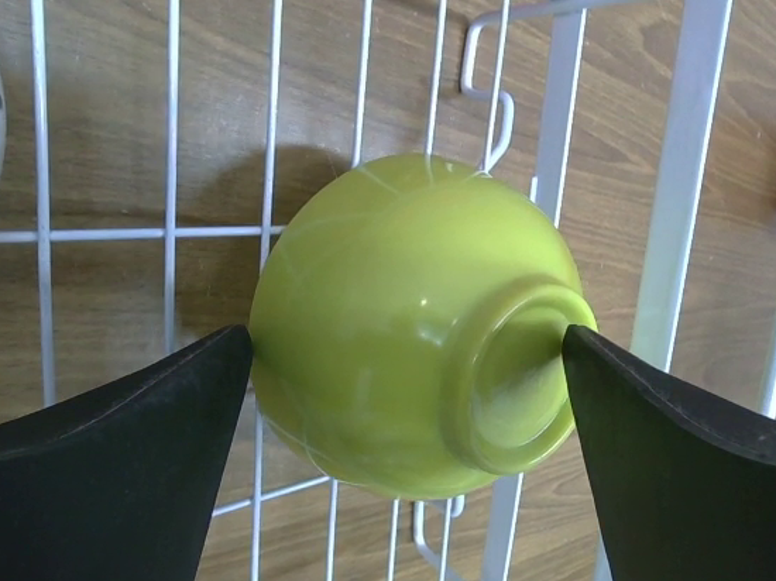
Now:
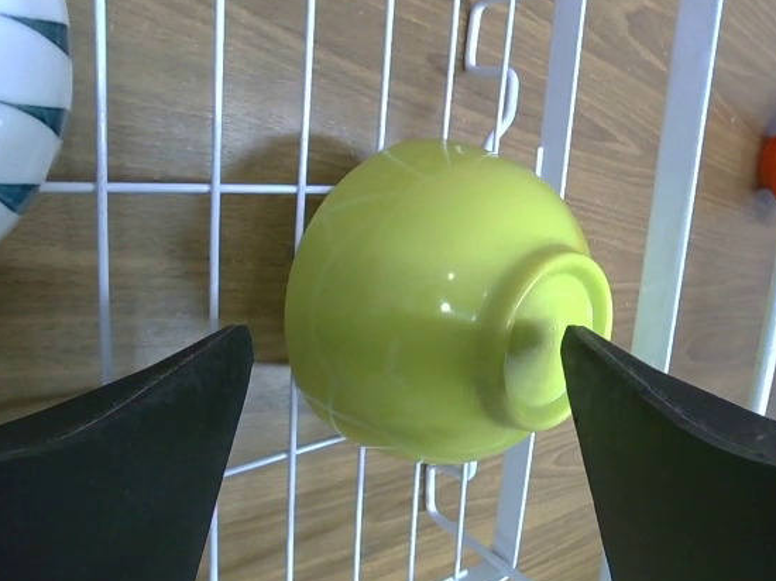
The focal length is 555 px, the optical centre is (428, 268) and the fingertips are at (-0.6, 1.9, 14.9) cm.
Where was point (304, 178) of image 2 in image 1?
[268, 218]
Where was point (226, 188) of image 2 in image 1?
[183, 232]
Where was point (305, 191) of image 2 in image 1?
[269, 232]
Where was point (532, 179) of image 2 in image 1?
[521, 203]
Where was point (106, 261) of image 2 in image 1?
[50, 309]
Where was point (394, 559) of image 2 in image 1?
out of view
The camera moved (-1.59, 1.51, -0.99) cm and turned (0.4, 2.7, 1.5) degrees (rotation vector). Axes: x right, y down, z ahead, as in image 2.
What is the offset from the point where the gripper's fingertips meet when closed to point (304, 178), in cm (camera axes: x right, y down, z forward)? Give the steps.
Same point in image 1: (268, 218)
Lens distortion: small
With the camera's turn undone = (268, 218) rotated by (-0.4, -2.7, -1.5) degrees = (238, 226)
Parallax in x = 238 - 304 = -66 px
Pixels from centre = 238 - 428 = -190 px
Depth = (focal length * move right - pixels from centre * move ahead) / parallax = (555 * (-1.59) - (-190) * (-0.99)) / (-66) = (-882.45 - 188.1) / (-66) = -1070.55 / (-66) = 16.2 cm
Right of the camera = (x - centre x) * depth / focal length = (304 - 428) * 16.2 / 555 = -3.6 cm
Down from the camera = (y - centre y) * depth / focal length = (178 - 268) * 16.2 / 555 = -2.6 cm
Offset = (right, down, depth) - fingertips = (-3.6, -2.6, 16.2) - (-0.6, 1.9, 14.9) = (-3.0, -4.5, 1.3) cm
If I closed now, would that point be between the fingertips? no
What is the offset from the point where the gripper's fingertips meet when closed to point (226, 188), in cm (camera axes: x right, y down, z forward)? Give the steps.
Same point in image 1: (183, 232)
Lens distortion: small
With the camera's turn undone = (183, 232) rotated by (-0.4, -2.7, -1.5) degrees = (150, 242)
Parallax in x = 150 - 226 = -76 px
Pixels from centre = 150 - 428 = -278 px
Depth = (focal length * move right - pixels from centre * move ahead) / parallax = (555 * (-1.59) - (-278) * (-0.99)) / (-76) = (-882.45 - 275.22) / (-76) = -1157.67 / (-76) = 15.2 cm
Right of the camera = (x - centre x) * depth / focal length = (226 - 428) * 15.2 / 555 = -5.5 cm
Down from the camera = (y - centre y) * depth / focal length = (188 - 268) * 15.2 / 555 = -2.2 cm
Offset = (right, down, depth) - fingertips = (-5.5, -2.2, 15.2) - (-0.6, 1.9, 14.9) = (-4.9, -4.1, 0.3) cm
If I closed now, would that point be between the fingertips? no
